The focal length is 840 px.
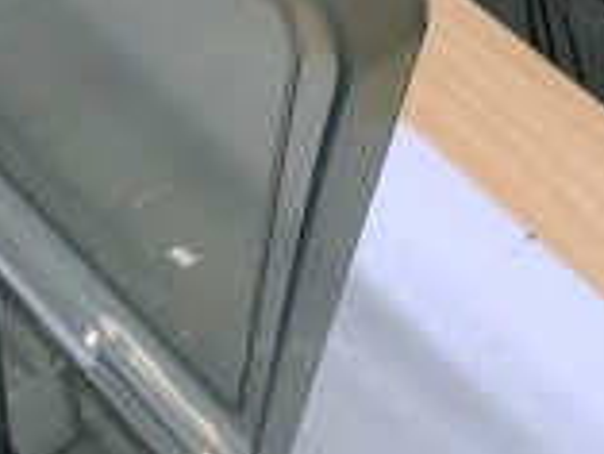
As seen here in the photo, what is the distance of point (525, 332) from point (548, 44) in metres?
1.210

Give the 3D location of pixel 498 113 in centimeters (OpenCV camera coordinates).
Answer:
(8.1, -4.6, 34.2)

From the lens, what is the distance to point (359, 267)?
10.28 inches

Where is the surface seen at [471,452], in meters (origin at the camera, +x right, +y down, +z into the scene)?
(0.048, 0.063, 0.229)

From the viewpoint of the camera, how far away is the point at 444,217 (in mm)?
278

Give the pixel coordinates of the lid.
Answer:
(109,59)

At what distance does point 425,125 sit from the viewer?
13.02 inches

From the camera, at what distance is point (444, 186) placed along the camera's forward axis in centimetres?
28.6

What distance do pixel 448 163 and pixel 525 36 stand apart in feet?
3.805

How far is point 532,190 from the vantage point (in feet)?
1.047

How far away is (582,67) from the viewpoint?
4.423 ft

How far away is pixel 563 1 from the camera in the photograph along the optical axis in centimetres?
143.6

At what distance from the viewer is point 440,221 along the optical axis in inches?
10.89
